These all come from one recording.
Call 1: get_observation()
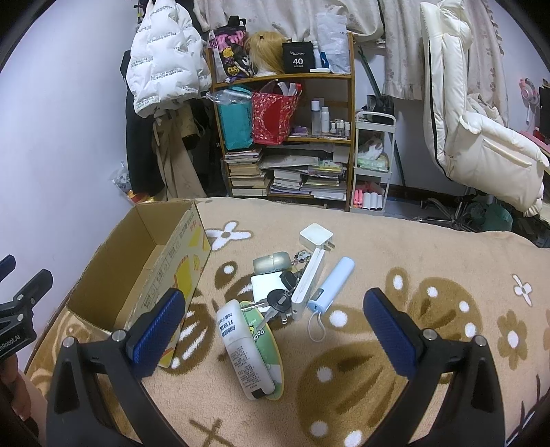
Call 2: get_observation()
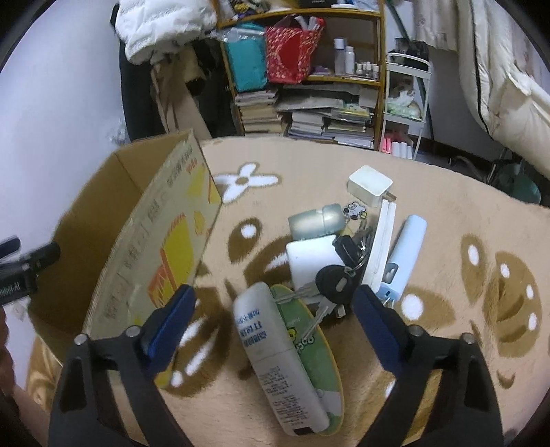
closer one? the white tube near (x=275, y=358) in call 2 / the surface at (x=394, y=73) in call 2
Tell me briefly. The white tube near (x=275, y=358) in call 2 sits closer.
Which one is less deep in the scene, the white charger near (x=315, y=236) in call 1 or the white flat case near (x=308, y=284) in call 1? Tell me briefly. The nearer one is the white flat case.
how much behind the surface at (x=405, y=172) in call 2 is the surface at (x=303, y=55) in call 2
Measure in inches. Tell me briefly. by 12.2in
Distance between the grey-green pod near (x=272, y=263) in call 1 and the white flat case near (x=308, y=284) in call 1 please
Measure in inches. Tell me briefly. Straight line: 2.6in.
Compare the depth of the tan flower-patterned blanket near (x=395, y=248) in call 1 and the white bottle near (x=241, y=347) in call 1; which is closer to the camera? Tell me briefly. The white bottle sits closer.
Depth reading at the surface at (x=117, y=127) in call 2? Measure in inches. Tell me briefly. That's 30.5in.
